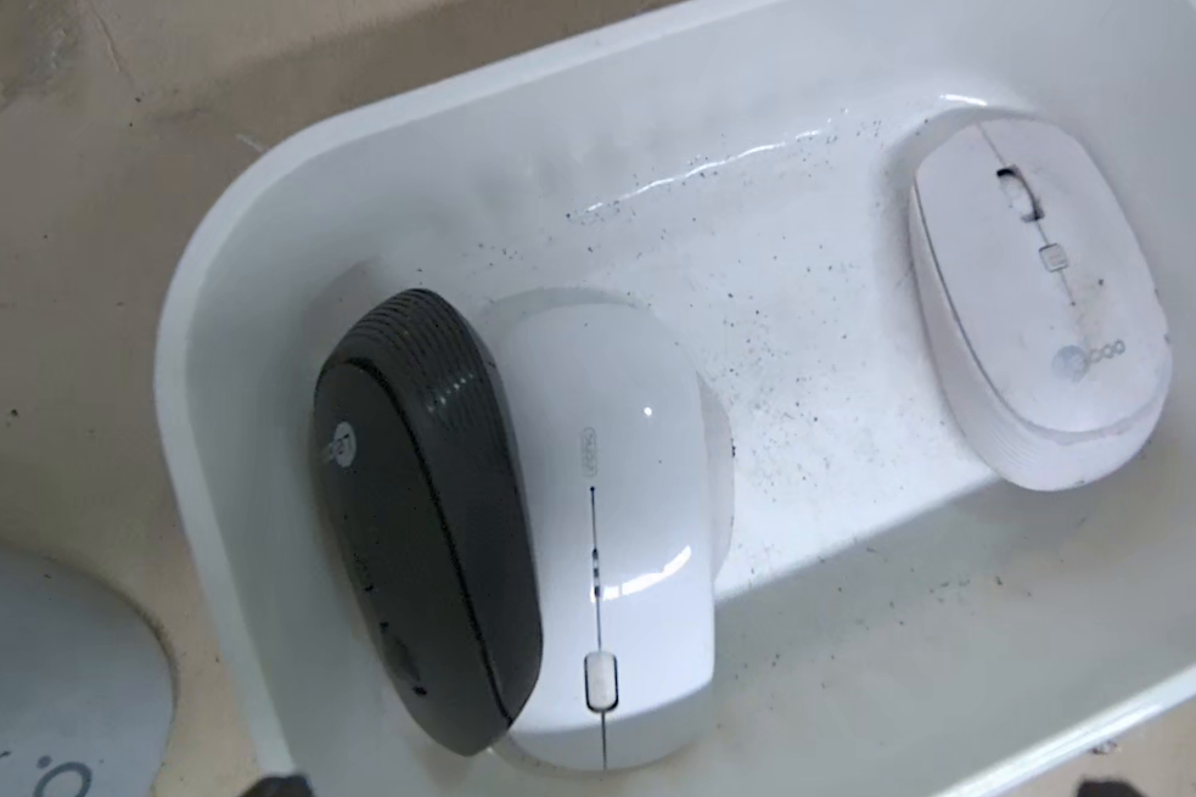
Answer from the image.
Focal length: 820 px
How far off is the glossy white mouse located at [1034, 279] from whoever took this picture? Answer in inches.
Approximately 8.5 in.
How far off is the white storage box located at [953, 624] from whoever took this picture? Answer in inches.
Approximately 9.0 in.
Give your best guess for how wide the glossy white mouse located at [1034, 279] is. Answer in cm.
6.2 cm, roughly.
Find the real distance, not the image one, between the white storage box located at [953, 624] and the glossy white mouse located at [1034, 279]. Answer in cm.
Approximately 9.2 cm.
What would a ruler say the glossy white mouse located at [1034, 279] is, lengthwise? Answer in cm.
close to 9.7 cm
